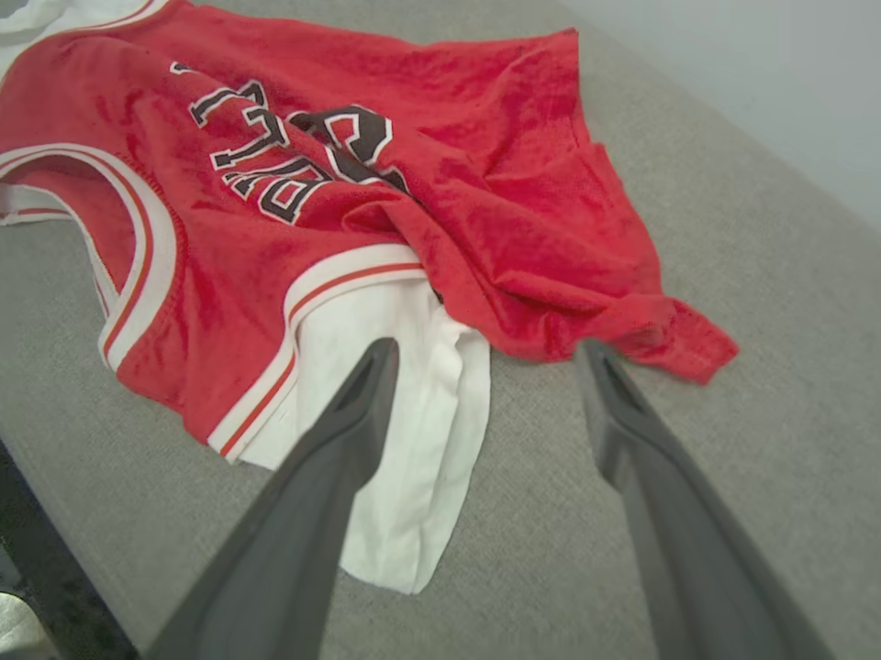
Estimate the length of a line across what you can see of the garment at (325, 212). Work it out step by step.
Real size ≈ 33.5 cm
Edge pixels: (110, 368), (573, 33)
Apparent size = √((573 - 110)² + (368 - 33)²) = 571 px
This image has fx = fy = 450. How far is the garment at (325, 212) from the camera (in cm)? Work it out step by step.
Depth = focal length × real size / apparent size = 450 × 33.5 / 571 = 26.4 cm
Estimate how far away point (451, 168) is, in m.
0.25
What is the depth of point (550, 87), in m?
0.29
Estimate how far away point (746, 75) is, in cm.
42.8
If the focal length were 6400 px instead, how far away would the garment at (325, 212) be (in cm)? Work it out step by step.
Depth = focal length × real size / apparent size = 6400 × 33.5 / 571 = 375.5 cm
